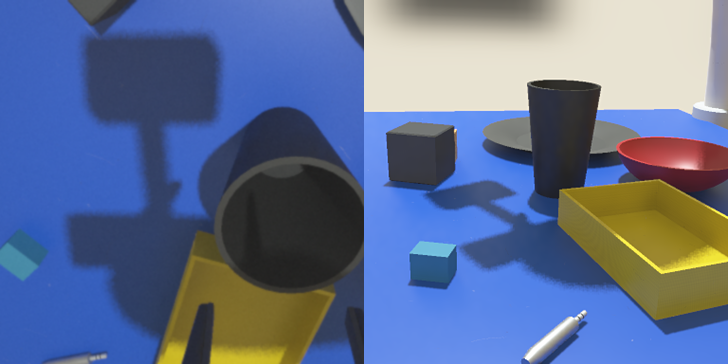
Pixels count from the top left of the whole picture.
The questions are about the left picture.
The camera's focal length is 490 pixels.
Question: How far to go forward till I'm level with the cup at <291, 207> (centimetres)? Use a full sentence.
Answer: Looking down the gripper's axis, the fingertips are behind the cup at <291, 207> by 14.9 centimetres.

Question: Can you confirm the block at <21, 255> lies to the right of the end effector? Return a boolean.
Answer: false

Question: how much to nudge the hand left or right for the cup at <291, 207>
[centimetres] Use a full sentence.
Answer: Compared with the fingertips, the cup at <291, 207> sits off to the side by 1.8 centimetres right.

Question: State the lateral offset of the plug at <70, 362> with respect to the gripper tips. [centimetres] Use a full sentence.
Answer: I need to move sideways to line up with the plug at <70, 362>, and the move is 14.2 centimetres left.

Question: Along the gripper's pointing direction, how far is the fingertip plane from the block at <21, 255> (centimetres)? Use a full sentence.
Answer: Projected onto the approach axis, the distance from the fingertips to the block at <21, 255> comes to 16.9 centimetres.

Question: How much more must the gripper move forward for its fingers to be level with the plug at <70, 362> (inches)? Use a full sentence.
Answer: To be level with the plug at <70, 362>, the gripper must still advance 6.9 inches.

